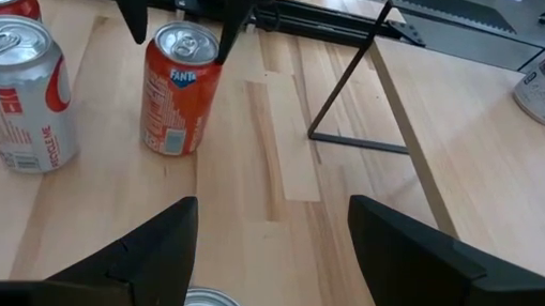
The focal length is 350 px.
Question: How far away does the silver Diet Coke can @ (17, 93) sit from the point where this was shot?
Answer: 0.217 m

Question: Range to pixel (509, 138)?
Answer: 0.297 m

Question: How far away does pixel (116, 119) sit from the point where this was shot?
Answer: 0.354 m

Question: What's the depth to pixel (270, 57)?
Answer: 0.507 m

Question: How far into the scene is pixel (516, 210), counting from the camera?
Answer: 0.245 m

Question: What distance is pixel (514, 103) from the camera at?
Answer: 0.337 m

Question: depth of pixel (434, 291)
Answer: 0.069 m

